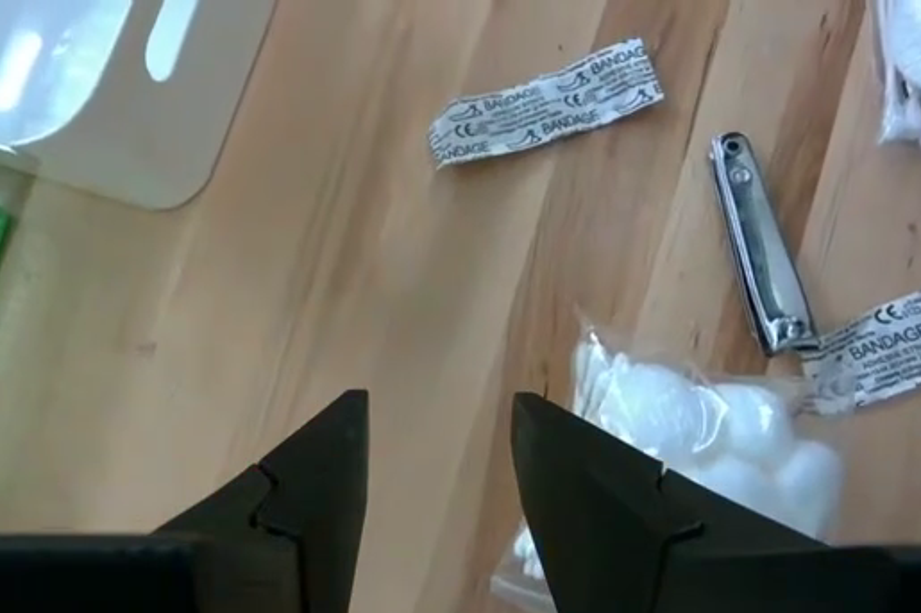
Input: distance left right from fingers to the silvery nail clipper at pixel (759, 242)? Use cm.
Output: It's 11.3 centimetres to the right.
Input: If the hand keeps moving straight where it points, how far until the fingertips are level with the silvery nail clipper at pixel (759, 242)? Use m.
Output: Roughly 0.095 metres ahead of the tips.
